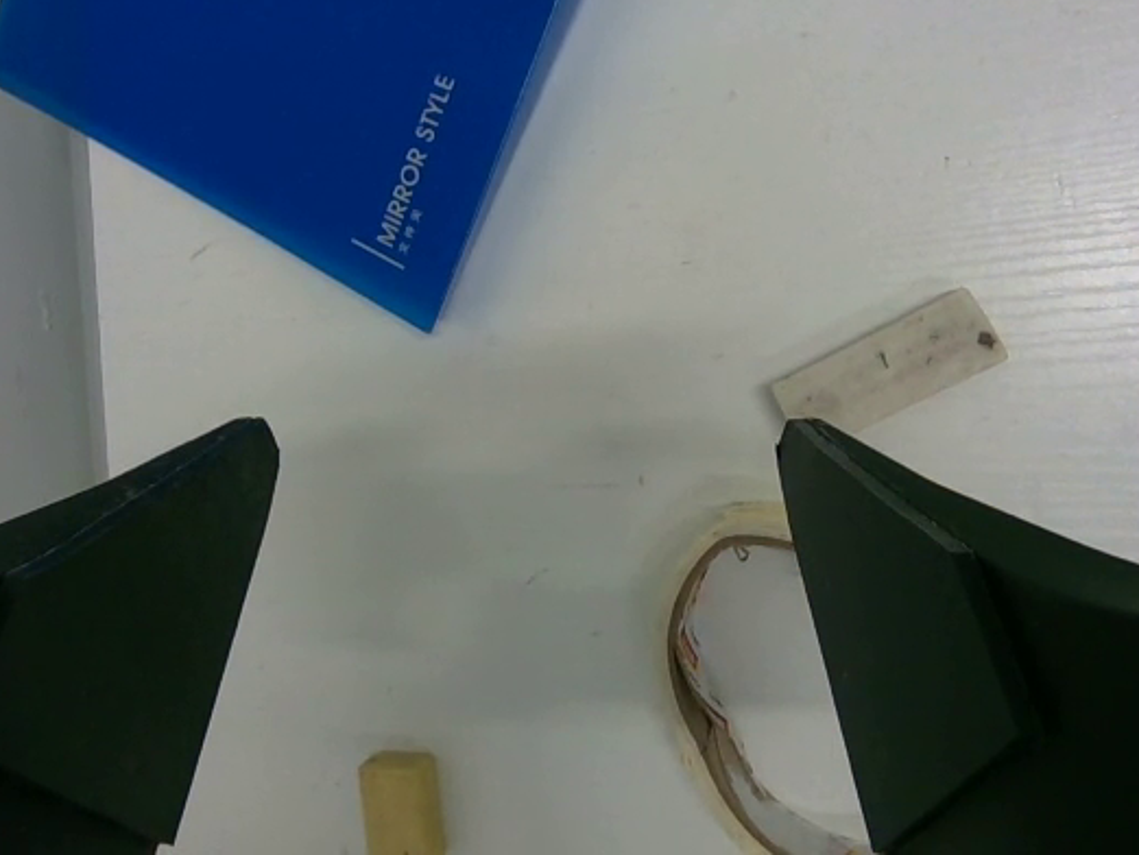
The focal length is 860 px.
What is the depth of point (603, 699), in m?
0.247
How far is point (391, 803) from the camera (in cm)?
25.8
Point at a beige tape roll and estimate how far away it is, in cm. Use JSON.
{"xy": [710, 747], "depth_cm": 23.0}
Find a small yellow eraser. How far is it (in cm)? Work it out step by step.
Location: (400, 784)
Edge pixels: (362, 808), (440, 799)
Size in the image = sqrt((440 - 362)^2 + (808 - 799)^2) = 79 px
Physical size: about 2.4 cm
Distance = focal length * physical size / size in the image = 860 * 2.4 / 79 = 26.1 cm
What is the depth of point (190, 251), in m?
0.299
